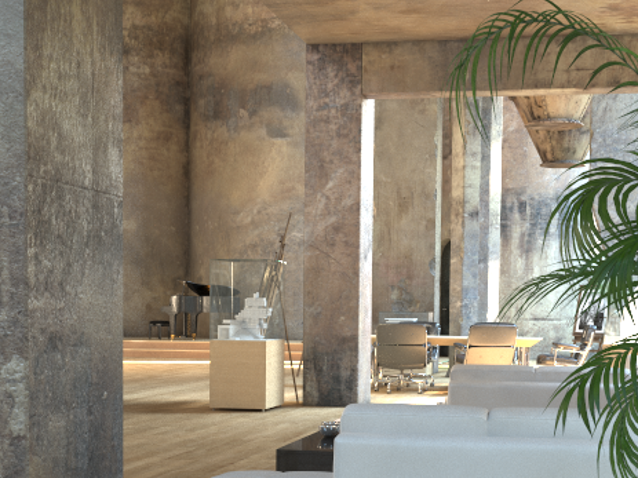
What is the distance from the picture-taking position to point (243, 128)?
2748 cm

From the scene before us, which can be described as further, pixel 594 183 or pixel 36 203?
pixel 36 203

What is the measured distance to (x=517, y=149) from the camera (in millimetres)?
26016

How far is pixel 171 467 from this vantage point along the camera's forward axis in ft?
25.8

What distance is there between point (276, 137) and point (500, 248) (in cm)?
554

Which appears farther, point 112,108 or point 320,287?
point 320,287

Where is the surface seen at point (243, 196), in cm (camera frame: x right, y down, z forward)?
(-168, -92, 2739)

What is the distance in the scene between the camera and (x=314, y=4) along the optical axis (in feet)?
37.8

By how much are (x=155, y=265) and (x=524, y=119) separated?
34.3 feet

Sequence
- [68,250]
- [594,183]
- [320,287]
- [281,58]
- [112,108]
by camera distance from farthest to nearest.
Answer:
[281,58], [320,287], [112,108], [68,250], [594,183]

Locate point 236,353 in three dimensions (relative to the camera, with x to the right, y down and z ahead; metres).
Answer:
(-0.84, 1.16, 12.24)

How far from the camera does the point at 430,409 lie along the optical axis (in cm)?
421

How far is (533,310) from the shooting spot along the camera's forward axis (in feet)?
84.4

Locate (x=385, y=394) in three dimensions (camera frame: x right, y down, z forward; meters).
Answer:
(0.82, 1.92, 14.83)

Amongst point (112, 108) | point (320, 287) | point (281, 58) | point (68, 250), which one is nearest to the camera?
point (68, 250)

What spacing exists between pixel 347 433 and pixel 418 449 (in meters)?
0.27

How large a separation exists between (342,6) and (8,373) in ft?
22.6

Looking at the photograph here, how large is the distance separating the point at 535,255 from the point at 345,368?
44.6 ft

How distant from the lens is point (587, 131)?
21.5 metres

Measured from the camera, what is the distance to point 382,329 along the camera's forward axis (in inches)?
588

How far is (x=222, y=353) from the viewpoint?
484 inches

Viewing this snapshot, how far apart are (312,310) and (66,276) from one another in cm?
730
